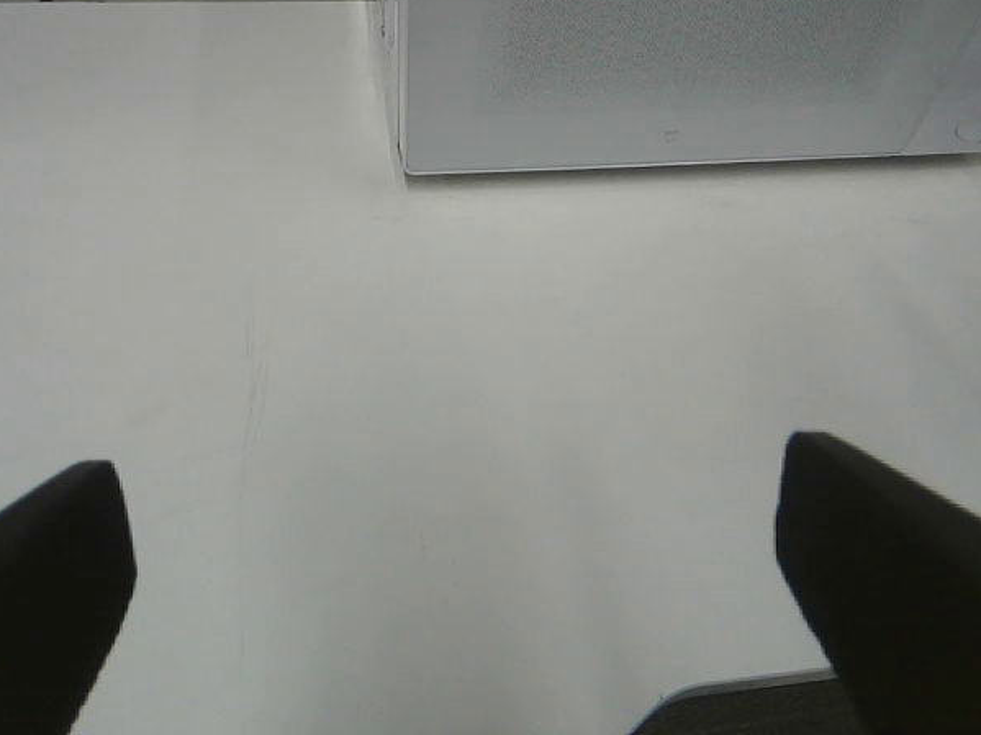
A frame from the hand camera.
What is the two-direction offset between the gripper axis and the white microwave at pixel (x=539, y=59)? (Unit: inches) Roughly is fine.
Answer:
2 inches to the right, 2 inches up.
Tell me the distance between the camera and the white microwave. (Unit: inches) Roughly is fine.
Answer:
18 inches.
